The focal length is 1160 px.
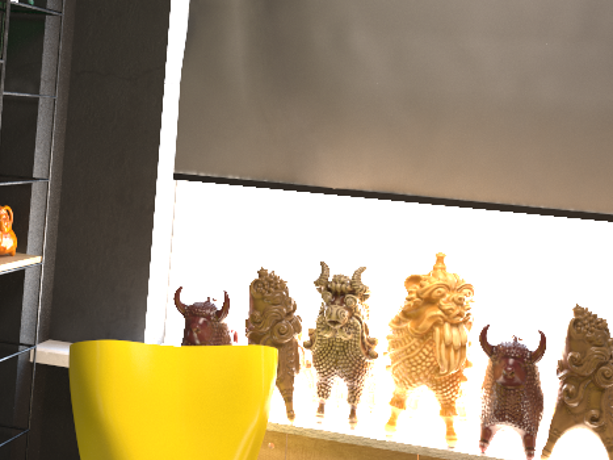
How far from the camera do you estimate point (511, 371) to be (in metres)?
3.94

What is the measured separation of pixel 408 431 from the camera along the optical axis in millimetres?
4257

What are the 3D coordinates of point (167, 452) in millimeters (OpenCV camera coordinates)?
(-417, 657, 3528)

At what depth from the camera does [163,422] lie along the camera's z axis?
140 inches

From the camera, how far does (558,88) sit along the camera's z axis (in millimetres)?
4531

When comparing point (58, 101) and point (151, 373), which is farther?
point (58, 101)

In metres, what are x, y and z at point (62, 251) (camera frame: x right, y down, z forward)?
(-1.06, 0.10, 5.00)

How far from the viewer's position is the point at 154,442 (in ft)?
11.5

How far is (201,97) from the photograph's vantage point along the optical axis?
4.82 meters

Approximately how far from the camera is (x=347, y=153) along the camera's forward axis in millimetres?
4698

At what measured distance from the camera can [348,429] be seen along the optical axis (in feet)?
13.8

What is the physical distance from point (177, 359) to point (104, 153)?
1570mm

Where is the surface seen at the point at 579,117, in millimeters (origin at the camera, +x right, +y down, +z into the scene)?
(1033, -432, 4523)

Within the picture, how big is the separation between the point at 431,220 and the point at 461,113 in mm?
543

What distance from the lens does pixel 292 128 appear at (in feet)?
15.6

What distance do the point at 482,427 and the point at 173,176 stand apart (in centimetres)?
164

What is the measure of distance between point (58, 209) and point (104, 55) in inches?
27.4

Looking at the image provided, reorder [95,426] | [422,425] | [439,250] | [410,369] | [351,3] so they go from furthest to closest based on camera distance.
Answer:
[439,250] → [351,3] → [422,425] → [410,369] → [95,426]

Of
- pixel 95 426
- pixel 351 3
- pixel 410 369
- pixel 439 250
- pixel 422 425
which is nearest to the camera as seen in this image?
pixel 95 426

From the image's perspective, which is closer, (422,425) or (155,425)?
(155,425)

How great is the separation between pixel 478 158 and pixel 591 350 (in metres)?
0.98

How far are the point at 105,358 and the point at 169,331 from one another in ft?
5.75
